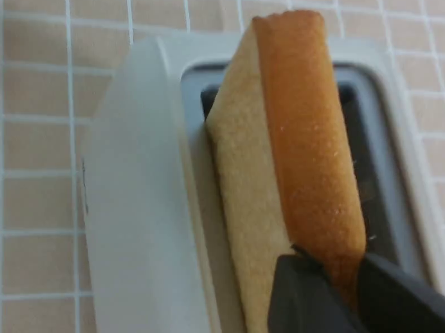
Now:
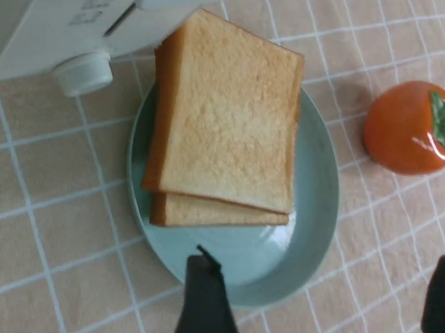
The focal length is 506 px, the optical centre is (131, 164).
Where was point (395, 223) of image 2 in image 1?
out of view
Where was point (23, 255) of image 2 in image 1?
out of view
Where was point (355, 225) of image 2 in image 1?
out of view
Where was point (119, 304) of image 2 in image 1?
out of view
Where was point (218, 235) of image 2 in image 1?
out of view
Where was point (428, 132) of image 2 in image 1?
out of view
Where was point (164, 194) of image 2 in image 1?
out of view
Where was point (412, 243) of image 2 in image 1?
out of view
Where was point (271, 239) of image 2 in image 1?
out of view
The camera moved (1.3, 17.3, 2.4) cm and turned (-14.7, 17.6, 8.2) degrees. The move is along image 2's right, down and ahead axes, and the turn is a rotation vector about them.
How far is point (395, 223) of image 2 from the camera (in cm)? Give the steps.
Match in image 1: out of view, so can't triangulate
Estimated depth ≈ 44.7 cm
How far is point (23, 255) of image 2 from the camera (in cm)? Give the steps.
Match in image 1: out of view, so can't triangulate
Estimated depth ≈ 29.1 cm
